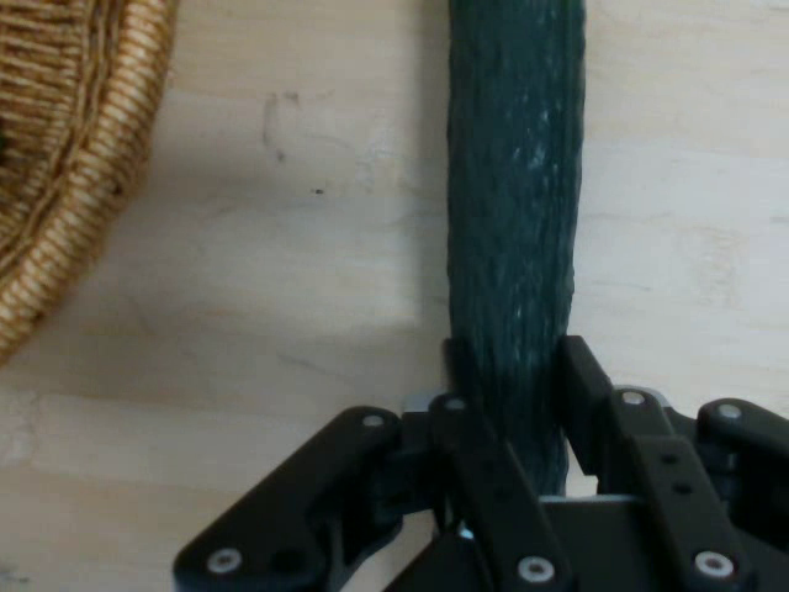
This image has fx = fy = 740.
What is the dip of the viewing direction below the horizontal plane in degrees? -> about 87°
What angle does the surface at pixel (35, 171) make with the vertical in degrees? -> about 84°
